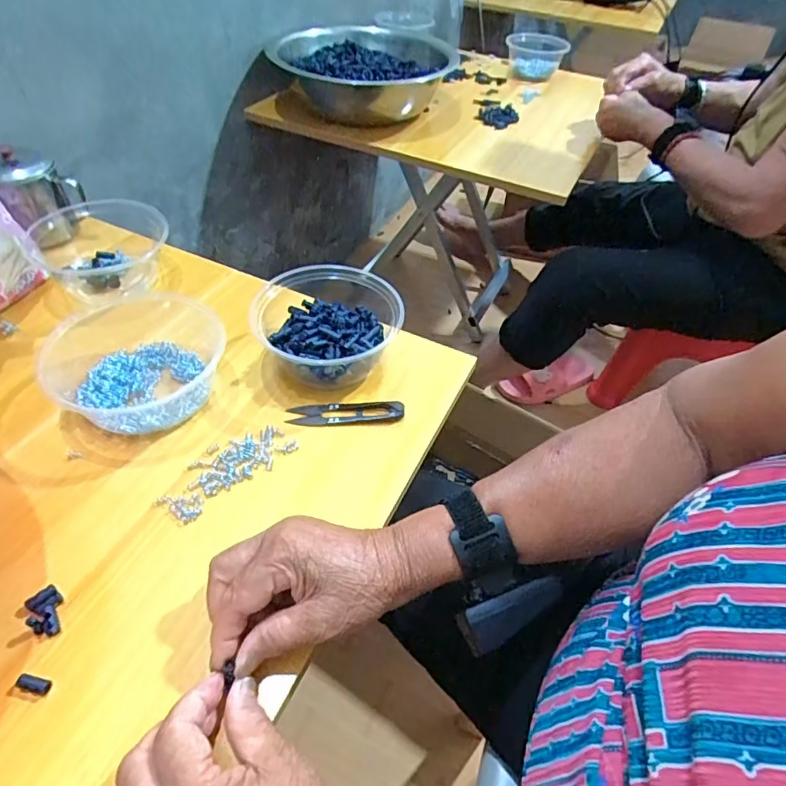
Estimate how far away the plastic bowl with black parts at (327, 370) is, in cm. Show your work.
Endpoints: (249, 322), (404, 322)
Physical span ≈ 14.3 cm
Span in the image = 404 - 249 = 155 px
Focal length ≈ 510 px
Depth = focal length × physical span / span in the image = 510 × 14.3 / 155 = 47.1 cm
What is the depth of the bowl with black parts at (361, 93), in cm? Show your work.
Endpoints: (265, 55), (459, 55)
Physical span ≈ 33.1 cm
Span in the image = 459 - 265 = 194 px
Depth = focal length × physical span / span in the image = 510 × 33.1 / 194 = 87.0 cm
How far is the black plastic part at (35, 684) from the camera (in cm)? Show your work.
Endpoints: (17, 679), (50, 689)
Physical span ≈ 2.1 cm
Span in the image = √((50 - 17)² + (689 - 679)²) = 34 px
Depth = focal length × physical span / span in the image = 510 × 2.1 / 34 = 31.5 cm
